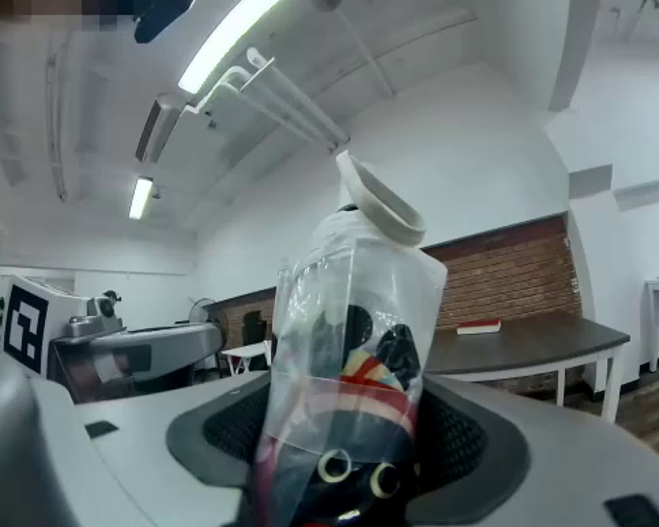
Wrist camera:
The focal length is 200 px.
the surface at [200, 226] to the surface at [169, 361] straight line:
504 centimeters.
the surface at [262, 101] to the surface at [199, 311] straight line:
416 centimeters.
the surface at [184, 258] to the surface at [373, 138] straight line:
441 centimeters.
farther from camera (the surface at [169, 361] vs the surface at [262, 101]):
The surface at [262, 101].
